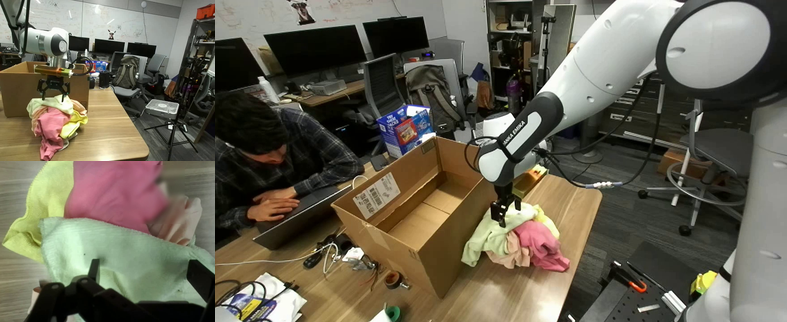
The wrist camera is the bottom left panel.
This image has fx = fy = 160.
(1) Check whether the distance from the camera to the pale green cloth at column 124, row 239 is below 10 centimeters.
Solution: no
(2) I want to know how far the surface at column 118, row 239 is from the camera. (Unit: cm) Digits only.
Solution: 15.8
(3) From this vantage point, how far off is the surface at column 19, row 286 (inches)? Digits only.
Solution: 12.4
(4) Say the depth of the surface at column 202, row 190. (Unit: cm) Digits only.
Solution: 30.0
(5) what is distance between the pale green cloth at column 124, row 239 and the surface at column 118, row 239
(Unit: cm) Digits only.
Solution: 0.5
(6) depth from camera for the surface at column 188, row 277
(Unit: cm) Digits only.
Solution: 15.5
